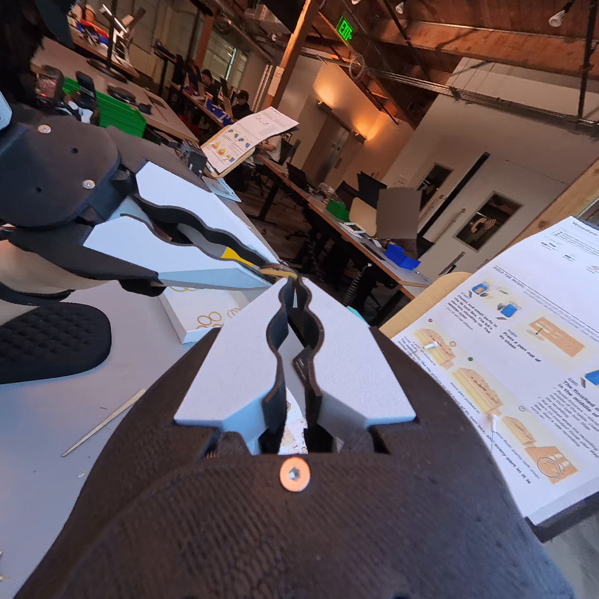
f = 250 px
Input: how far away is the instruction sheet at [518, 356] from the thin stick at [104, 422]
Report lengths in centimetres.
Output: Approx. 57.7 cm.
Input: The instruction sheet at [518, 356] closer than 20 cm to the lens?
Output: No.
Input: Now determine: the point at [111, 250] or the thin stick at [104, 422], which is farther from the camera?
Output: The thin stick at [104, 422].
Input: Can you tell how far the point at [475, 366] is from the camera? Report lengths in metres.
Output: Approx. 0.404 m.
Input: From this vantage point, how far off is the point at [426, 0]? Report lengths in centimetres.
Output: Approx. 351.3 cm.
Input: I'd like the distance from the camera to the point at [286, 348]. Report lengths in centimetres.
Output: Approx. 58.2 cm.
